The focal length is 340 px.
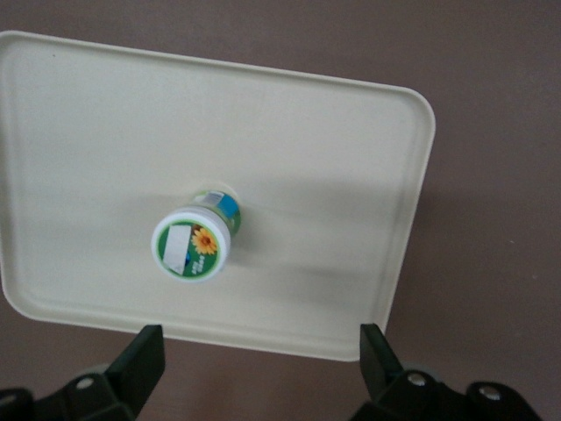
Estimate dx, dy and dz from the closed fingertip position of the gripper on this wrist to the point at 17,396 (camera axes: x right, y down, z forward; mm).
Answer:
(-63, -3, -63)

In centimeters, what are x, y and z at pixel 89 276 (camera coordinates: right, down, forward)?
(-19.6, 6.6, 33.8)

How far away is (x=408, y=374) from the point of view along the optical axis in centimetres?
9.6

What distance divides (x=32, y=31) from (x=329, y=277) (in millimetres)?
337

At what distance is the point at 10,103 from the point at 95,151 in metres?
0.080

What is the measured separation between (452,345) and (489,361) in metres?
0.047

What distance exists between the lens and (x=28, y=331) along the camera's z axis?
1.175 ft

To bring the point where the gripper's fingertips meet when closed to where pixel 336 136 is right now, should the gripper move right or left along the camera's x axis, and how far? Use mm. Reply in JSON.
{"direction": "right", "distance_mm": 55}

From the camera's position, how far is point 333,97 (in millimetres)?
288

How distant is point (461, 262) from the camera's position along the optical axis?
1.080 ft

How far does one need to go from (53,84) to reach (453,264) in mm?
402

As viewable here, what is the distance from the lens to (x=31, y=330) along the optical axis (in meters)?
0.358

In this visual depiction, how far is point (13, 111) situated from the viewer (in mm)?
295

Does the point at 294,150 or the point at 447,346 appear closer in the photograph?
the point at 294,150

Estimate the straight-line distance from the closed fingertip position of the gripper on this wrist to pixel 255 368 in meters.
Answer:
0.244

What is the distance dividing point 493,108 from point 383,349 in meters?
0.267

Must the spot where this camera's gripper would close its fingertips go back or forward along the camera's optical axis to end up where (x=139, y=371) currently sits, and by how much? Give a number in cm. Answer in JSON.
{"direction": "back", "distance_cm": 3.9}

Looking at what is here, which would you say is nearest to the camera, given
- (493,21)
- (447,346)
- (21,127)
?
(493,21)

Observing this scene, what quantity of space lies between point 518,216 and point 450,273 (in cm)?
8.2

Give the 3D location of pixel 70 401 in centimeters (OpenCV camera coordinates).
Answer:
(-5.7, 5.1, 8.9)

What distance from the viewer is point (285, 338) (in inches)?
13.92

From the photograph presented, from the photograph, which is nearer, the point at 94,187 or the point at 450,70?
the point at 450,70

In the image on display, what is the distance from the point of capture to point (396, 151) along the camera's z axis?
29.9 centimetres

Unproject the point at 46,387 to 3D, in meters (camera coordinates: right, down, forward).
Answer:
(-0.268, 0.199, 0.378)

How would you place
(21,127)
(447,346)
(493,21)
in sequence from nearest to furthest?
(493,21)
(21,127)
(447,346)

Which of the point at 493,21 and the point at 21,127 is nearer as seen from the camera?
the point at 493,21

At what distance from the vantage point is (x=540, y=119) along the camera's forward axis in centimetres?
29.2
